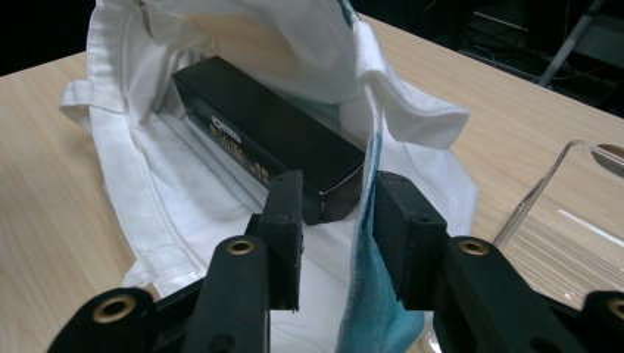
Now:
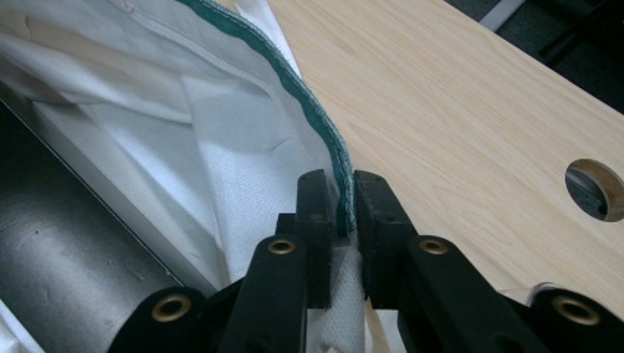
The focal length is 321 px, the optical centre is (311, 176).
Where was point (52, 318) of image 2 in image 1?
[291, 156]
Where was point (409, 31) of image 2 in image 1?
[457, 75]
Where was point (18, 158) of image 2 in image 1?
[260, 97]
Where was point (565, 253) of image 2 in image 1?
[603, 195]
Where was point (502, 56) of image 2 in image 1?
[526, 88]
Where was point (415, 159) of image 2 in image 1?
[475, 138]
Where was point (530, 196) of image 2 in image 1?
[566, 162]
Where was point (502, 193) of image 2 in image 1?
[544, 159]
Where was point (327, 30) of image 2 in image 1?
[401, 73]
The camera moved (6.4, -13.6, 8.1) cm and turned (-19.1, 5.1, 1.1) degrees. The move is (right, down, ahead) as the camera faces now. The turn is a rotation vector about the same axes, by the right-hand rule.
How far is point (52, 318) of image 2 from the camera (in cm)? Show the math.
Match in image 1: (291, 156)
Lens distortion: small
Corrected for the turn = (291, 156) rotated by (19.1, -5.1, -1.1) degrees = (257, 42)
Parallax in y = 42 - 318 = -276 px
Pixels from centre = 42 - 176 = -134 px
Depth = (focal length * move down - pixels from centre * move ahead) / parallax = (321 * (-13.6) - (-134) * 8.1) / (-276) = (-4365.6 - (-1085.4)) / (-276) = -3280.2 / (-276) = 11.9 cm
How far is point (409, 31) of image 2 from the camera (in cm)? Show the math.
Match in image 1: (457, 75)
Lens distortion: small
Corrected for the turn = (457, 75) rotated by (19.1, -5.1, -1.1) degrees = (443, -58)
Parallax in y = -58 - 31 = -89 px
Pixels from centre = -58 - 176 = -234 px
Depth = (focal length * move down - pixels from centre * move ahead) / parallax = (321 * (-13.6) - (-234) * 8.1) / (-89) = (-4365.6 - (-1895.4)) / (-89) = -2470.2 / (-89) = 27.8 cm
